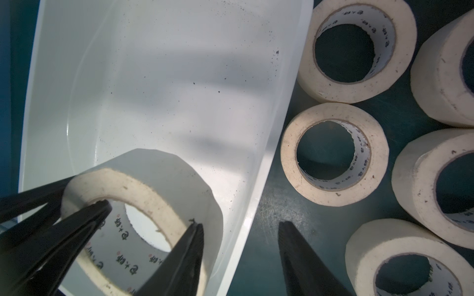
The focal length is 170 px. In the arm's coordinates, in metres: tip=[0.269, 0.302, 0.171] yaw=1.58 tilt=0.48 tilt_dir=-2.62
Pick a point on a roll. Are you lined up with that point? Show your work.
Roll: pixel (339, 191)
Spot straight below the gripper: (255, 194)
Gap right in the picture: about 0.093 m
Gap up in the picture: about -0.006 m
Picture right, in the arm's axes = (cos(yaw), sin(yaw)) = (cos(1.58), sin(1.58)) = (-0.009, 1.000)
Picture up, in the arm's axes = (-sin(yaw), cos(yaw)) = (-1.000, -0.009)
Move = gap right * picture right + gap up * picture up = 0.093 * (-0.009, 1.000) + (-0.006) * (-1.000, -0.009) = (0.005, 0.093) m
Goal = tip + move = (0.269, 0.302) + (0.005, 0.093) = (0.274, 0.395) m
Length of the move = sqrt(0.005^2 + 0.093^2) = 0.093 m
Lined up (within 0.02 m)? 0.093 >= 0.02, so no
